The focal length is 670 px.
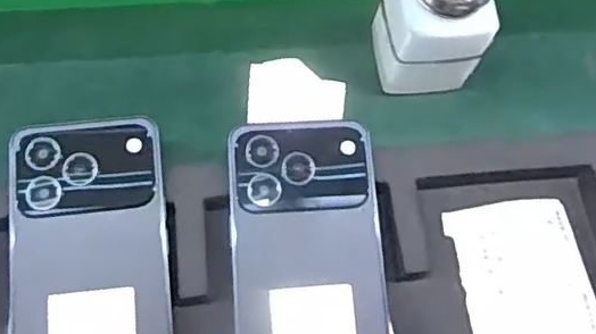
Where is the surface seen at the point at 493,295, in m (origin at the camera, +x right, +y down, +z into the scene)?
(0.102, 0.067, 0.364)

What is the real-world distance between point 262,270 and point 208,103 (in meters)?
0.114

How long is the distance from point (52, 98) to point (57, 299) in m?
0.133

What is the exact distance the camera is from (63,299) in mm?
329

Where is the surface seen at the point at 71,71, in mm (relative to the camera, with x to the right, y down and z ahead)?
(-142, -61, 412)

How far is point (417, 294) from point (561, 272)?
3.21 inches

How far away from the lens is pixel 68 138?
34.3 cm

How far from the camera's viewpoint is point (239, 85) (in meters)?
0.411

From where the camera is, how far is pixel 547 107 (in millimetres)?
419

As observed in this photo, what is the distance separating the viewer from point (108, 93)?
0.404m

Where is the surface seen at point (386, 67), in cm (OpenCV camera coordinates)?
(5.2, -6.0, 39.8)

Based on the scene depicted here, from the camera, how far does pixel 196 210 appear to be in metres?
0.353

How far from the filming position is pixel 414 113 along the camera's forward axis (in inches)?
16.57

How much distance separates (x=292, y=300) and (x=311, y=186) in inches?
2.26

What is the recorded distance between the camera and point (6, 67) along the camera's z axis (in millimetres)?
411

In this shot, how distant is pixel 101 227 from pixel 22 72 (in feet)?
0.448

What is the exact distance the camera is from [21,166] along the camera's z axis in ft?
1.106
